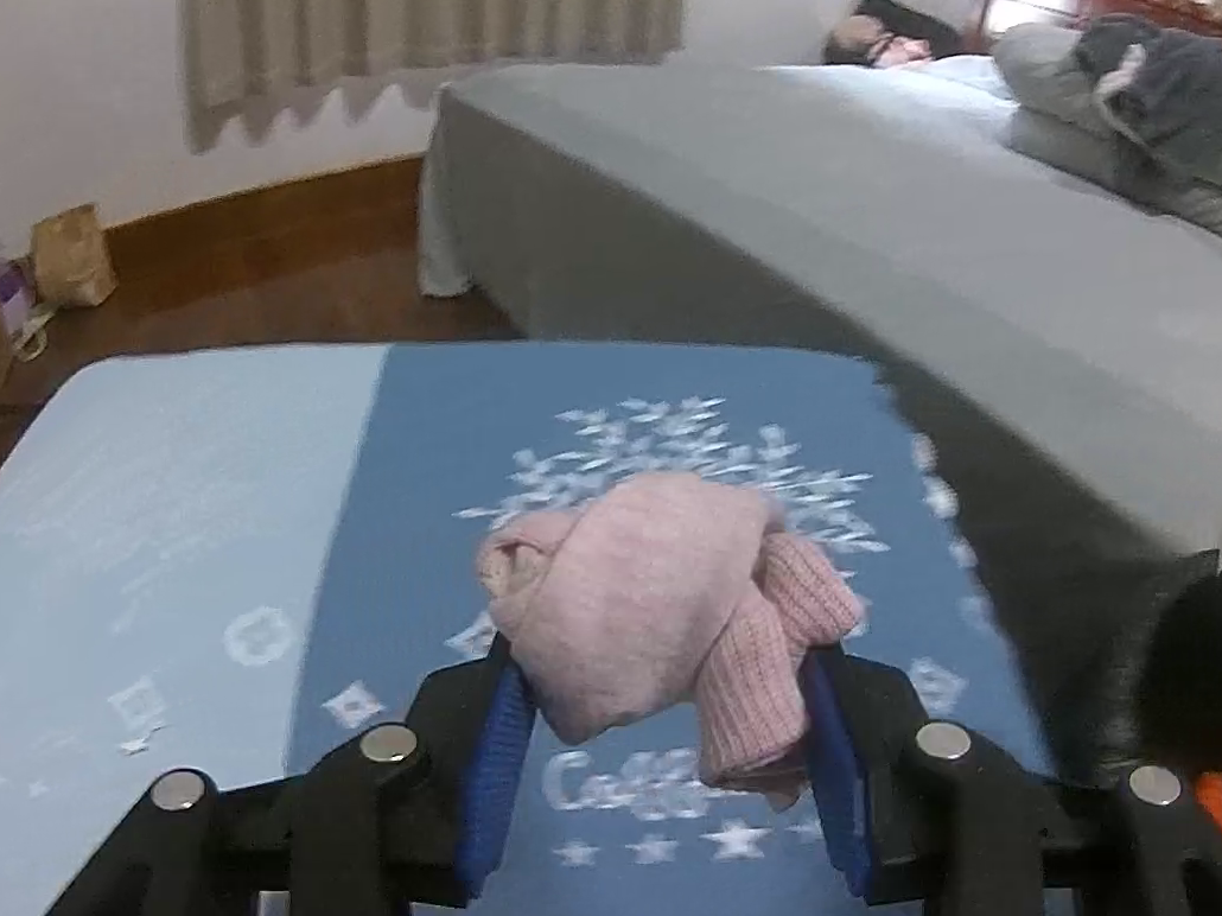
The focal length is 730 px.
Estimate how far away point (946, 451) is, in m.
0.64
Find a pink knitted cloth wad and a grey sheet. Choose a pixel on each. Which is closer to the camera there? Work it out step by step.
Pink knitted cloth wad: at (664, 618), depth ~ 9.9 cm
Grey sheet: at (961, 227), depth ~ 89.3 cm
Depths: 9.9 < 89.3
Answer: pink knitted cloth wad
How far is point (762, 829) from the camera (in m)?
0.23
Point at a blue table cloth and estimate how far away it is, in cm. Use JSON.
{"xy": [190, 559], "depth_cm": 30.0}
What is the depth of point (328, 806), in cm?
6.2
